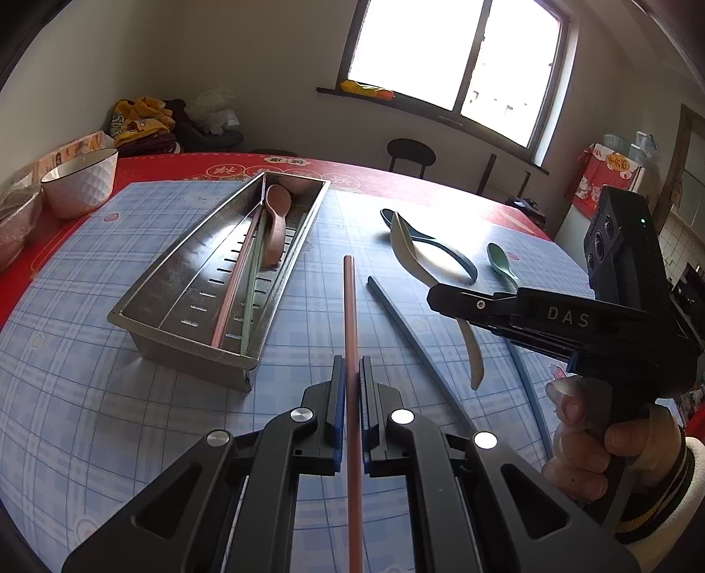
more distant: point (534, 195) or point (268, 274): Point (534, 195).
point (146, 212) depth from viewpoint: 10.6 inches.
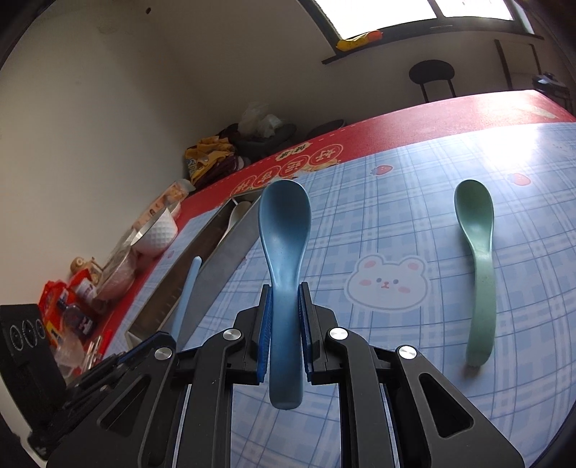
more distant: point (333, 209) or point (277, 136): Point (277, 136).
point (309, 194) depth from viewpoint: 12.4 inches.
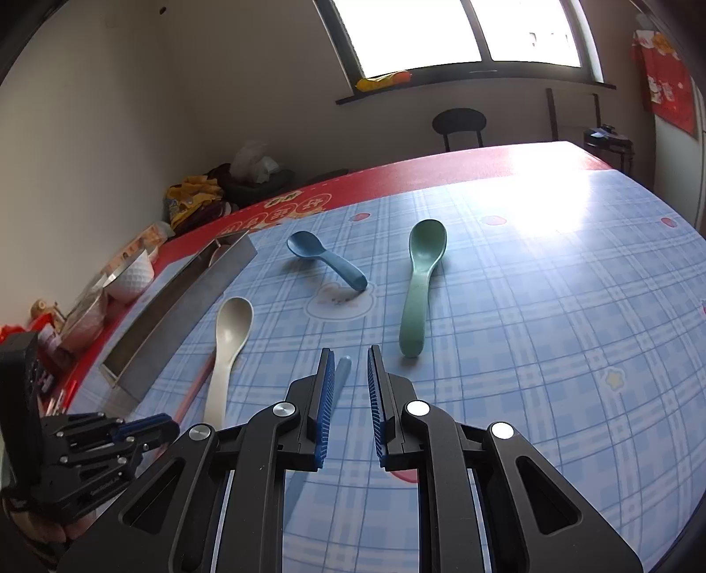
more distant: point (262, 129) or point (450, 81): Point (262, 129).
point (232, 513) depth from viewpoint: 1.5 inches.
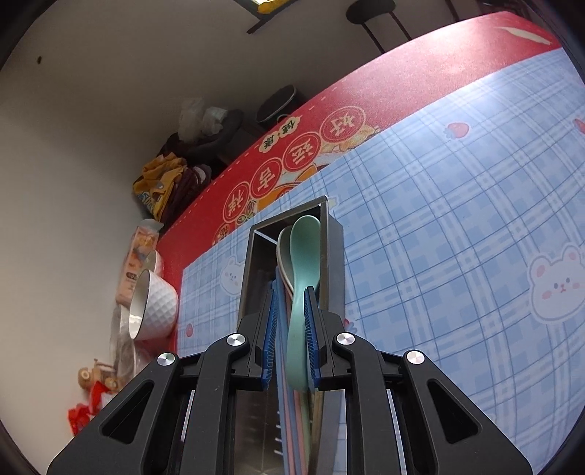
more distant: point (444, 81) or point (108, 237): Point (108, 237).
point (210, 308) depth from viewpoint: 12.3 inches.
